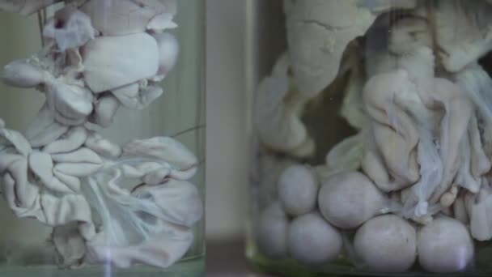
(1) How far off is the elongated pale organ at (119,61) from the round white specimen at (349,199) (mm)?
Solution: 105
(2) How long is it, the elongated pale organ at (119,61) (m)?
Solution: 0.028
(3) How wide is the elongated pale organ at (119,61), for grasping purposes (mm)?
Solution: 18
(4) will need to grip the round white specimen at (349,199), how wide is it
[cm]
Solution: 2.6
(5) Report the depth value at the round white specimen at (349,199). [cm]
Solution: 52.9
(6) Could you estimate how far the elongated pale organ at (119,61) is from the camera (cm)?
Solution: 50.3
